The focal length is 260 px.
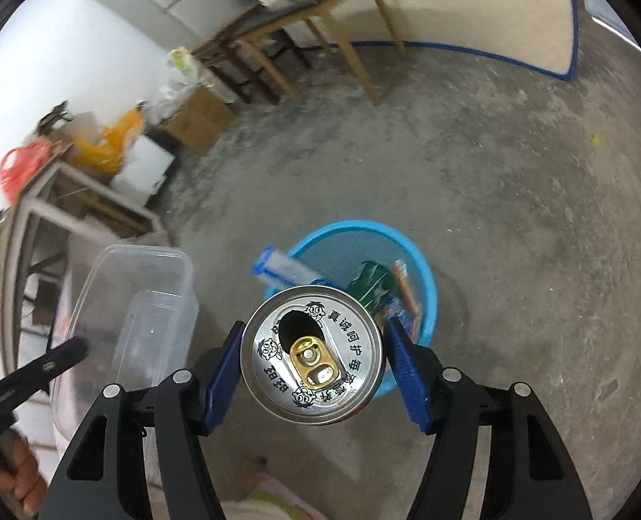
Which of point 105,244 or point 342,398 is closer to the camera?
point 342,398

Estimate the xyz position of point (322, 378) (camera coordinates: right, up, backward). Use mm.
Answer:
(1, -45, -92)

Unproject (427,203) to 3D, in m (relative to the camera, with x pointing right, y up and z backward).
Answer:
(0.246, 0.129, -0.560)

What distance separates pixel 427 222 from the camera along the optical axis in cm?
54.5

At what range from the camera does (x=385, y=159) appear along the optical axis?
654mm

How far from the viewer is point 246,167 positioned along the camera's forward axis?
957 millimetres

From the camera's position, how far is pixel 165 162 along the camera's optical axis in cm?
129.2

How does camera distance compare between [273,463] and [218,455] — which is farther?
[218,455]

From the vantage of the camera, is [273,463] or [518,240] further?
[273,463]

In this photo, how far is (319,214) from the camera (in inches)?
27.59

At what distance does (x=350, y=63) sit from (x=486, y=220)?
561 millimetres

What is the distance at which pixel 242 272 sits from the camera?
0.77 m

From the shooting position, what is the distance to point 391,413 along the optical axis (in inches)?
17.56

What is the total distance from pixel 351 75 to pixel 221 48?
0.55m

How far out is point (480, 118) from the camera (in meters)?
0.55

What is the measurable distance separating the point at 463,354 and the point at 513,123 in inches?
24.11

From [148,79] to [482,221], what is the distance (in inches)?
86.27

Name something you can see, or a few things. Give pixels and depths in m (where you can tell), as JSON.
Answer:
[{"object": "red can", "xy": [311, 354], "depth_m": 0.094}, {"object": "concrete floor", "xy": [508, 192], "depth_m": 0.467}, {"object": "blue basket", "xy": [427, 286], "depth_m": 0.295}, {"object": "green wrapper", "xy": [370, 284]}]
